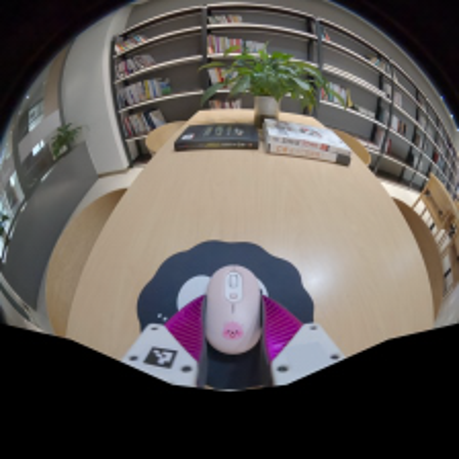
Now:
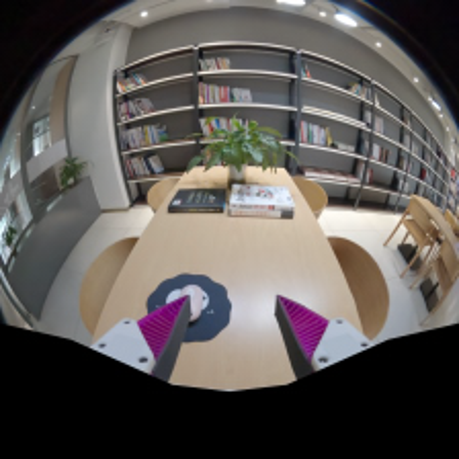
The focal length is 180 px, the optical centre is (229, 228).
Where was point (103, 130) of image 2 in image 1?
[99, 90]
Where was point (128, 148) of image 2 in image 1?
[126, 105]
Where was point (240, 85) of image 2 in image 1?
[254, 38]
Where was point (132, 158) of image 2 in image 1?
[130, 115]
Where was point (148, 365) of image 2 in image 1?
on the gripper
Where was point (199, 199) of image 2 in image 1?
[221, 132]
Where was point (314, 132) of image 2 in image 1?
[335, 91]
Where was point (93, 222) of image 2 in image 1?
[89, 188]
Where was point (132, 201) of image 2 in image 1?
[131, 161]
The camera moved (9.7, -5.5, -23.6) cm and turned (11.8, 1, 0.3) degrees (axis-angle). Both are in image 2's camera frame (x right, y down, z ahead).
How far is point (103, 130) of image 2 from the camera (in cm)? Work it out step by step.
Match in image 1: (99, 90)
Lens distortion: too large to triangulate
Depth ≈ 157.8 cm
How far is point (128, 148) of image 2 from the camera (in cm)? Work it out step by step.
Match in image 1: (126, 105)
Lens distortion: too large to triangulate
Depth ≈ 197.9 cm
